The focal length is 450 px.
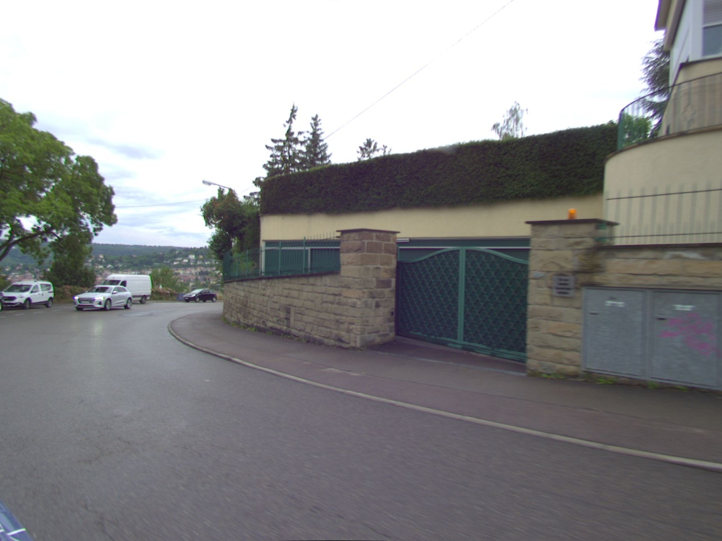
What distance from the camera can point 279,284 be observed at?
13547mm

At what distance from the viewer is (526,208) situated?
12.5m

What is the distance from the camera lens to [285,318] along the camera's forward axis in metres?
13.0

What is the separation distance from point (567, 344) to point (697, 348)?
5.02 feet

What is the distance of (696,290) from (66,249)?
40.9m

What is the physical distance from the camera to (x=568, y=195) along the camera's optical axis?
11.8 meters

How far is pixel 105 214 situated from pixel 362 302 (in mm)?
35115

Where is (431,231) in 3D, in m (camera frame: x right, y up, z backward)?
(2.18, 1.17, -14.21)

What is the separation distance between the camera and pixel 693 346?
6.06 metres

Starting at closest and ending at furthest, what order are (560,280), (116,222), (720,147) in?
1. (560,280)
2. (720,147)
3. (116,222)

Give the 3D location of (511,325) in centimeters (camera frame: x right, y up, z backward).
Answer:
(282, -100, -861)

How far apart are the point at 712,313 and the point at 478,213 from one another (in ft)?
25.5

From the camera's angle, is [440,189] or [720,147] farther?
[440,189]

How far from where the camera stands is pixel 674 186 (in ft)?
28.6

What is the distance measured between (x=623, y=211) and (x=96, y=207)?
1371 inches

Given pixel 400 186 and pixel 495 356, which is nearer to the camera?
pixel 495 356

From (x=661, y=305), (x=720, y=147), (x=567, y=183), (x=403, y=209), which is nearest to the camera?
(x=661, y=305)

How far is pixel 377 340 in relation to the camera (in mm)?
10513

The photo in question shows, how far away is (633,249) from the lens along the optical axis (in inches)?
252

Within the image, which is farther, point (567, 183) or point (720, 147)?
point (567, 183)

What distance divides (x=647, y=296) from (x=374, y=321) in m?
5.46

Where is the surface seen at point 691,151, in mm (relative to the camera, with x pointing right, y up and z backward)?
(5986, 2093, -8498)

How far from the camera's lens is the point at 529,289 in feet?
27.4
